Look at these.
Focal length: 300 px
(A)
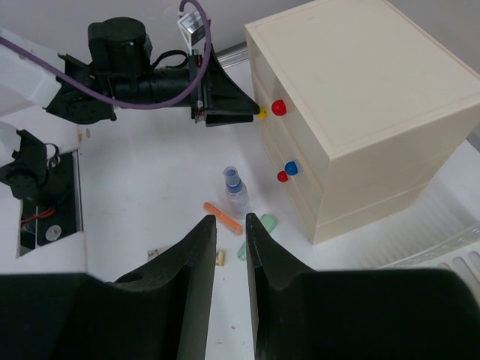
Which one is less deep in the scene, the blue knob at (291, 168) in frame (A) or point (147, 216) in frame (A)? The blue knob at (291, 168) in frame (A)
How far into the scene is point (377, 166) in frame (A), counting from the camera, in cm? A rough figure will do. Approximately 30 cm
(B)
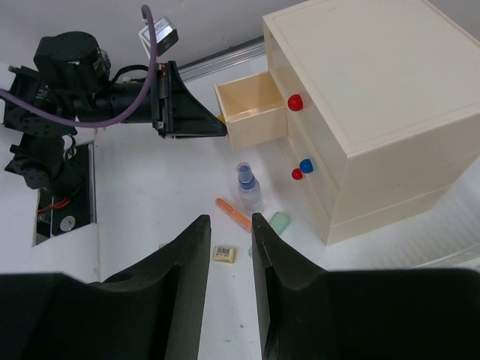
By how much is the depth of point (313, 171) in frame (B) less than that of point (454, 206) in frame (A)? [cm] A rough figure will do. 8 cm
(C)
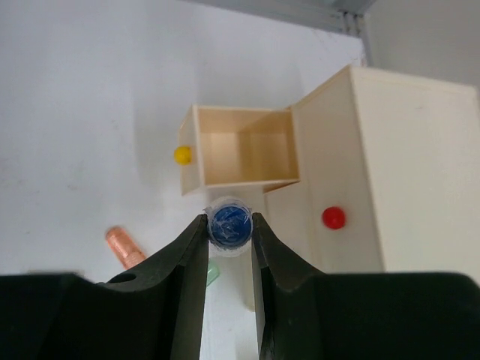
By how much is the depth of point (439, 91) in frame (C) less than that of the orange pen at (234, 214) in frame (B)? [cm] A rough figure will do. 21 cm
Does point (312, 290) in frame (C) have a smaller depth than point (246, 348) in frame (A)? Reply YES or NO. YES
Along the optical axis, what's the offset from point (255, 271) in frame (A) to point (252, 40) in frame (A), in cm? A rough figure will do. Approximately 28 cm
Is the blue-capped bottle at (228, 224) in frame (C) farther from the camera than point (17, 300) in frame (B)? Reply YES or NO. YES
